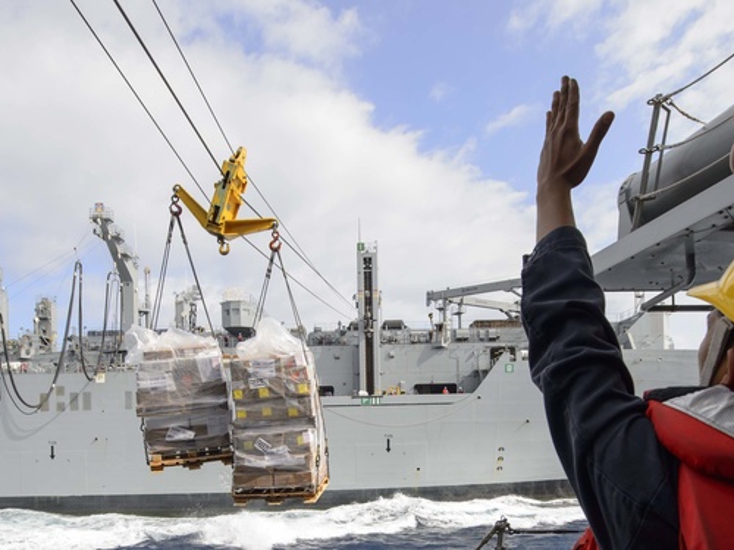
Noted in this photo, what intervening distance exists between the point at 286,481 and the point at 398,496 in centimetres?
1317

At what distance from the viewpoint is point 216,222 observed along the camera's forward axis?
5.87 metres

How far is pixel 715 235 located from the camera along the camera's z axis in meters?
2.74

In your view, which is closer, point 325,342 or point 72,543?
point 72,543

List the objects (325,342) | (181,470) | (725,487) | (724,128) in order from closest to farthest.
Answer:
(725,487) → (724,128) → (181,470) → (325,342)

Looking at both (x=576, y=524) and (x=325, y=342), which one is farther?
(x=325, y=342)

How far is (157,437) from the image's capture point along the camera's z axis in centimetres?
495

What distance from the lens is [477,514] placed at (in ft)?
53.0

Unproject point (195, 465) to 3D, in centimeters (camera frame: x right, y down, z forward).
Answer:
(-147, 164, 511)

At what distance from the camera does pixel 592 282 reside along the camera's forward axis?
1.01 m

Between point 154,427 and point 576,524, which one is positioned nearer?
point 154,427

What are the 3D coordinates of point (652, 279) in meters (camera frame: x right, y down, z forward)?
(1.76, 0.03, 3.65)

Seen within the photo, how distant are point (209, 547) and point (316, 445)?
10921 millimetres

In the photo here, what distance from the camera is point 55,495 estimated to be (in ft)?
56.4

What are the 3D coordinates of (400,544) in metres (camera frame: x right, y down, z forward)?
(0.76, 6.22, 13.65)

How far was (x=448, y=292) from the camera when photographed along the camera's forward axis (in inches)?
848

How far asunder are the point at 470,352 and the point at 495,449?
3.43 meters

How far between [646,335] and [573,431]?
23.1 m

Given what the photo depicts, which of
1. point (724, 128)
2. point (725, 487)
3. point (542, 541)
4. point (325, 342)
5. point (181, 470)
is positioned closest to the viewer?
point (725, 487)

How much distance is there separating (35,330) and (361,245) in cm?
1448

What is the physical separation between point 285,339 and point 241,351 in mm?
384

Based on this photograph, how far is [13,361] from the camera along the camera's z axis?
2097 cm

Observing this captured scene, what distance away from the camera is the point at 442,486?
17.3 metres
